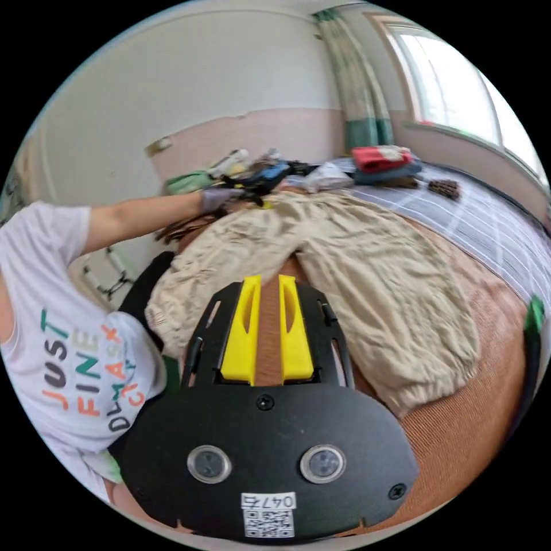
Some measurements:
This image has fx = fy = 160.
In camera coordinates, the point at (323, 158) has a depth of 62.1 in.
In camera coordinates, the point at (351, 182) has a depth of 27.6 in.
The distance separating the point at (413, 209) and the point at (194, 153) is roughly 64.8 in.
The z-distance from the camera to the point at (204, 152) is 43.6 in.
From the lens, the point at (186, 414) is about 1.5 in away.
